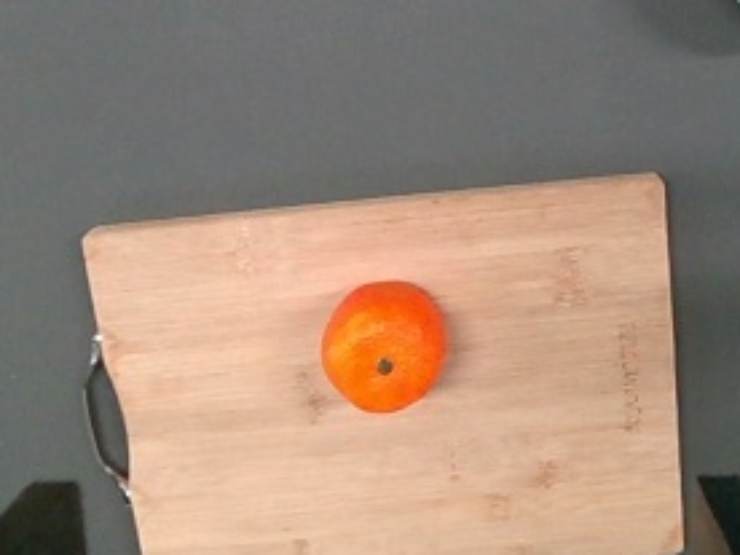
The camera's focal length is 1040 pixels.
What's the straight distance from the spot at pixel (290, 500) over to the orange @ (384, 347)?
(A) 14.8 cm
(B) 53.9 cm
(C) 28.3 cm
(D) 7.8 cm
(A)
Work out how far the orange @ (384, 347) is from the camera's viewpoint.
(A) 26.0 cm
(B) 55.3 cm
(B)
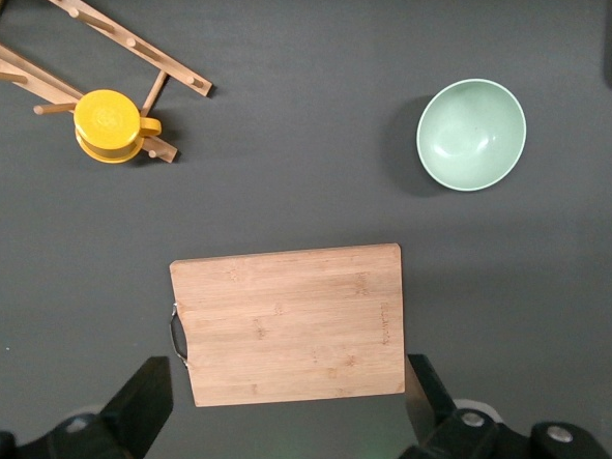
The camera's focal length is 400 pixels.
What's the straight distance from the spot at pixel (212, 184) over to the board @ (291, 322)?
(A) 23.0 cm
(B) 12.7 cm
(A)
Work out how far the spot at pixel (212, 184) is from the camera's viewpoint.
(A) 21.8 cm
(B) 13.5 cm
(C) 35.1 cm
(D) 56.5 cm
(D)
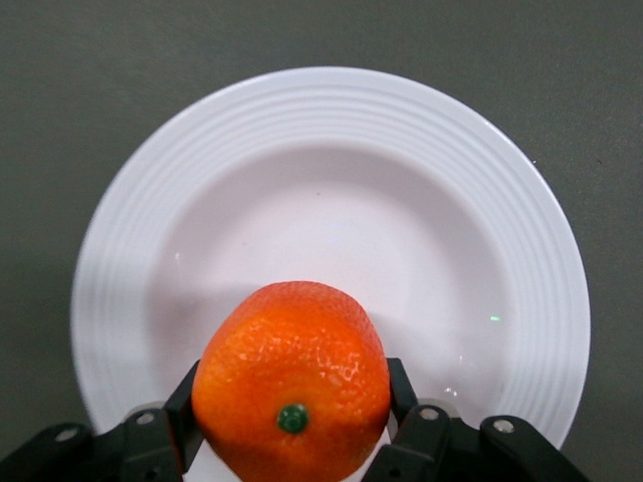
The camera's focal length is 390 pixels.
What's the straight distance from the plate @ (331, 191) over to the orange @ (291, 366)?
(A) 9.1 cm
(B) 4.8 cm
(A)
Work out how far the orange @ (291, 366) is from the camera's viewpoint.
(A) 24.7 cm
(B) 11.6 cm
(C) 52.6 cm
(B)
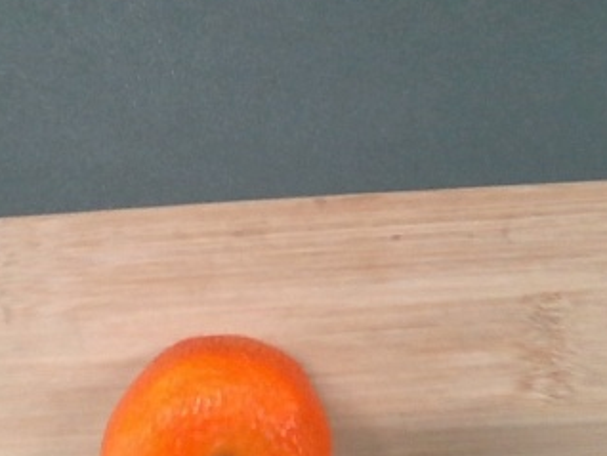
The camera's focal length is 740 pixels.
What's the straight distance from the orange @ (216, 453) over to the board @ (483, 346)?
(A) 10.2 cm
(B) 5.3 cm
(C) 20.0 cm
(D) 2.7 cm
(A)
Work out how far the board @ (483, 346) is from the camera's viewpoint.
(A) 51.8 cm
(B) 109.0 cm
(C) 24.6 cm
(C)
